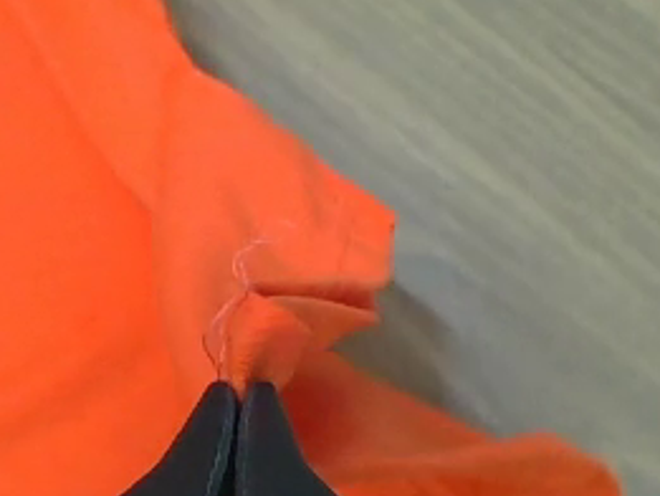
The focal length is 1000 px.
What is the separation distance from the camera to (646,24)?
36.0 cm

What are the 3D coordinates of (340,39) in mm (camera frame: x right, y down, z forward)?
(3, -77, 373)

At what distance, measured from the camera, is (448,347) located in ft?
1.087

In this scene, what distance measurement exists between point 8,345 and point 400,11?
18.7 cm

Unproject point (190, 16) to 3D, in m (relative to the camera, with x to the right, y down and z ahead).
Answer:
(-0.054, -0.088, 0.384)

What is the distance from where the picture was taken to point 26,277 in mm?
354

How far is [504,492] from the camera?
0.283 m

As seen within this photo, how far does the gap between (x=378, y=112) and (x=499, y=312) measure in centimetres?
8.5

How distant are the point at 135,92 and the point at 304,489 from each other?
281mm

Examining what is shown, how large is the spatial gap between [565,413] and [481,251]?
0.060m

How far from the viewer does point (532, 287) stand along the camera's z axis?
334mm

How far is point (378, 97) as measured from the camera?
36.4 centimetres

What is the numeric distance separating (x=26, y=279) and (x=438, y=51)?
170mm

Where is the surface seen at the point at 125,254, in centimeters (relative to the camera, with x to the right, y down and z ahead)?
(-7.3, 0.2, 35.3)

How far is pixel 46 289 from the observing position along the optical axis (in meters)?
0.352

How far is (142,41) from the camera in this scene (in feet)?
1.198

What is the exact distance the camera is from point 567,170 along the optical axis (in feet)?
1.136

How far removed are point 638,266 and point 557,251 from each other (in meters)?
0.026
